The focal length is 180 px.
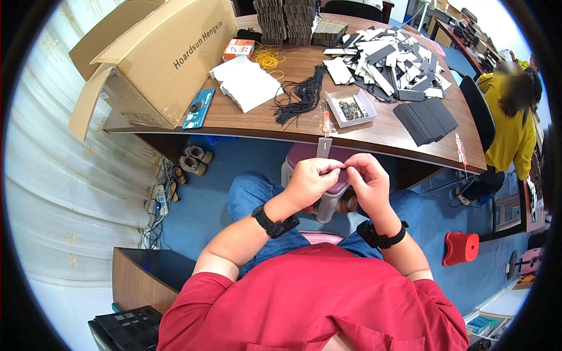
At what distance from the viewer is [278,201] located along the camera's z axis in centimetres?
31.4

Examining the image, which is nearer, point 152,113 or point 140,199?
point 152,113

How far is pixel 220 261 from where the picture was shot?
284 mm

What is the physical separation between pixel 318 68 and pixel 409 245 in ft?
1.80

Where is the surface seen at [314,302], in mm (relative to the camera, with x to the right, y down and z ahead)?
(41, 164, 176)

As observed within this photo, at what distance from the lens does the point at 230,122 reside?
468mm

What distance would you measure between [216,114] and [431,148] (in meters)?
0.63

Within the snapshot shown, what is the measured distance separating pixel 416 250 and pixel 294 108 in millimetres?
453

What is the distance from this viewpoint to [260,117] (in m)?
0.46

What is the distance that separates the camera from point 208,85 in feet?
1.79

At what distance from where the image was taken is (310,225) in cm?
106.1

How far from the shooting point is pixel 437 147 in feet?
1.23

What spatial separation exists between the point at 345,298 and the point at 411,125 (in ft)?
1.50

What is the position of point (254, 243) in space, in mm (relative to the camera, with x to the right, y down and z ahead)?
(-49, 138, 317)

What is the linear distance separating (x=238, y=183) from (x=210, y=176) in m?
0.78

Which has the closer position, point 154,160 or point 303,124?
point 303,124

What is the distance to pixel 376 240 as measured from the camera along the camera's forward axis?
1.071 ft

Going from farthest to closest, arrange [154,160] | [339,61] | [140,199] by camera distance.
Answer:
[154,160] > [140,199] > [339,61]

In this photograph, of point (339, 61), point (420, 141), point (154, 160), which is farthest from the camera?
point (154, 160)

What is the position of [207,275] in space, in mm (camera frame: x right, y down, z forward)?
(-114, 164, 230)

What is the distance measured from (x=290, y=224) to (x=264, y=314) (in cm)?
20.8

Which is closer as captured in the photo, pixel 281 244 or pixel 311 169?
pixel 311 169

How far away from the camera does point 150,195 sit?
112.4cm
